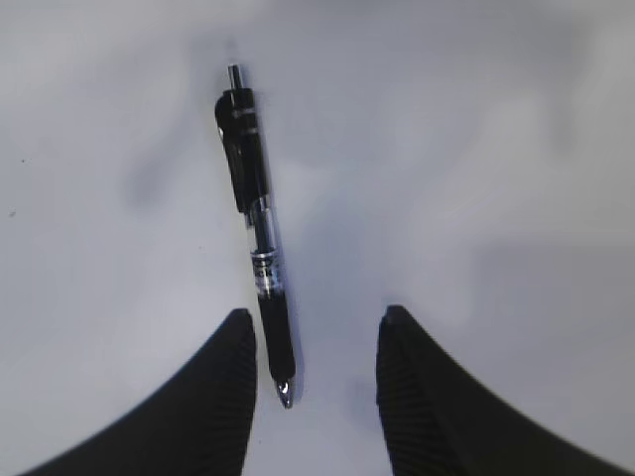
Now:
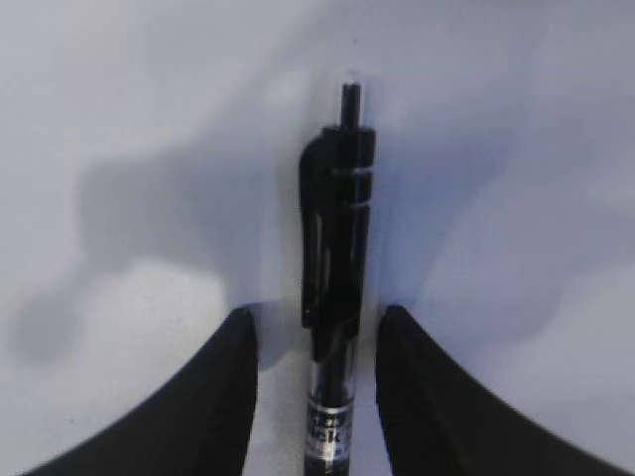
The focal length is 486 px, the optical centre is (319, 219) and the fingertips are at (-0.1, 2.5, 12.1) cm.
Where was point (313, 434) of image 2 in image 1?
[257, 275]
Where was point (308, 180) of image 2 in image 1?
[220, 123]
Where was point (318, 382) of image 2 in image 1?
[254, 240]
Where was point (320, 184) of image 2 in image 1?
[228, 124]
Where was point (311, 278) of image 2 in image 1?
[234, 182]
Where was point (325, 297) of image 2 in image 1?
[245, 187]
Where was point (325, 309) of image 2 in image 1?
[246, 193]
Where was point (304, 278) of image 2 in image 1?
[231, 181]
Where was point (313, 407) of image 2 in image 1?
[253, 257]
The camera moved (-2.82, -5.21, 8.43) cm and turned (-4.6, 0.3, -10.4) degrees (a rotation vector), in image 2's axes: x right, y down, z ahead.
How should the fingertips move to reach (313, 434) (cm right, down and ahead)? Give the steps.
Same point in image 1: (257, 275)
Lens distortion: small
With the camera's turn undone = (257, 275) rotated by (4.6, -0.3, 10.4) degrees = (249, 224)
Parallax in y = 224 − 434 = -210 px
Pixels from centre = 224 − 219 = 5 px
Depth = (focal length × move down − pixels from centre × move ahead) ÷ parallax = (486 × (-5.21) − 5 × 8.43) ÷ (-210) = (-2532.06 − 42.15) ÷ (-210) = -2574.21 ÷ (-210) = 12.3 cm
Right of the camera = (x − centre x) × depth ÷ focal length = (313 − 319) × 12.3 ÷ 486 = -0.2 cm
Down from the camera = (y − centre y) × depth ÷ focal length = (434 − 219) × 12.3 ÷ 486 = 5.4 cm
From the fingertips = (right, down, depth) − fingertips = (-0.2, 5.4, 12.3) − (-0.1, 2.5, 12.1) = (-0.1, 2.9, 0.2) cm
If I closed now, would that point be between the fingertips? no
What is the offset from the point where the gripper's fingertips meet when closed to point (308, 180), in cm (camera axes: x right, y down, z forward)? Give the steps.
Same point in image 1: (220, 123)
Lens distortion: small
With the camera's turn undone = (220, 123) rotated by (4.6, -0.3, 10.4) degrees = (238, 65)
Parallax in y = 65 − 180 = -115 px
Pixels from centre = 65 − 219 = -154 px
Depth = (focal length × move down − pixels from centre × move ahead) ÷ parallax = (486 × (-5.21) − (-154) × 8.43) ÷ (-115) = (-2532.06 − (-1298.22)) ÷ (-115) = -1233.84 ÷ (-115) = 10.7 cm
Right of the camera = (x − centre x) × depth ÷ focal length = (308 − 319) × 10.7 ÷ 486 = -0.2 cm
Down from the camera = (y − centre y) × depth ÷ focal length = (180 − 219) × 10.7 ÷ 486 = -0.9 cm
From the fingertips = (right, down, depth) − fingertips = (-0.2, -0.9, 10.7) − (-0.1, 2.5, 12.1) = (-0.1, -3.4, -1.4) cm
If I closed now, would that point be between the fingertips? no
